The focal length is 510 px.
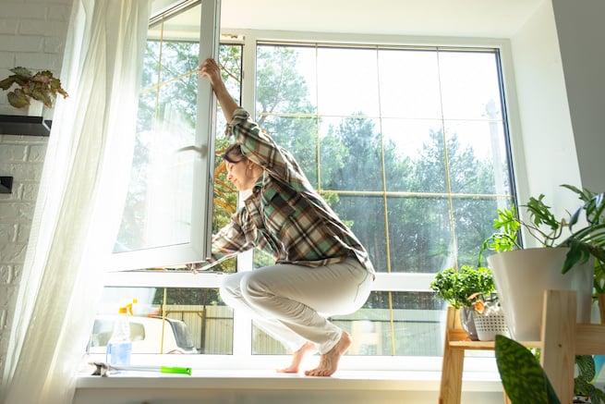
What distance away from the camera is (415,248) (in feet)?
7.66

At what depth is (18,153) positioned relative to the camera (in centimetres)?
200

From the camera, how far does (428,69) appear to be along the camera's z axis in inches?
102

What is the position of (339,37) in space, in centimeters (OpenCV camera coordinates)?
(18, -82, 254)

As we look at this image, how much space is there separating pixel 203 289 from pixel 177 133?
0.71m

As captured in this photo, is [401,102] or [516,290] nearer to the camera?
[516,290]

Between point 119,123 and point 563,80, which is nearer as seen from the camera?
point 119,123

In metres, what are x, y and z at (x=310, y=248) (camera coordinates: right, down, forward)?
(0.03, 0.16, 1.81)

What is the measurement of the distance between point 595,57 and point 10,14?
248 centimetres

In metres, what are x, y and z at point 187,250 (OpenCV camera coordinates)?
(-0.38, 0.16, 1.68)

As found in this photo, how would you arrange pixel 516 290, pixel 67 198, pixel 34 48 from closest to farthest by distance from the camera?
pixel 516 290 < pixel 67 198 < pixel 34 48

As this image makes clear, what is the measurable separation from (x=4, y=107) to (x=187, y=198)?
0.91 m

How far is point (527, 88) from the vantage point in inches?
97.0

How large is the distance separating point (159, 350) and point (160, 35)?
1256 mm

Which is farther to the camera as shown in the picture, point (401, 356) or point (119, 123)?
point (401, 356)

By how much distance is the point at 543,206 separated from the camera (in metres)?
1.98

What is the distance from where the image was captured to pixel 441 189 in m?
2.41

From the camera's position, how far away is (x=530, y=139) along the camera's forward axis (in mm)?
2439

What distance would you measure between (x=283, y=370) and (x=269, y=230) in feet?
1.72

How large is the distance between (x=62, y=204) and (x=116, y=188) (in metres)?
0.18

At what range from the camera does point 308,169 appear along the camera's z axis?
2367 millimetres

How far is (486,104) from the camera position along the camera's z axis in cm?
256

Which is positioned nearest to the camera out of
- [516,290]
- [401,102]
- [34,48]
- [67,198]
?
[516,290]
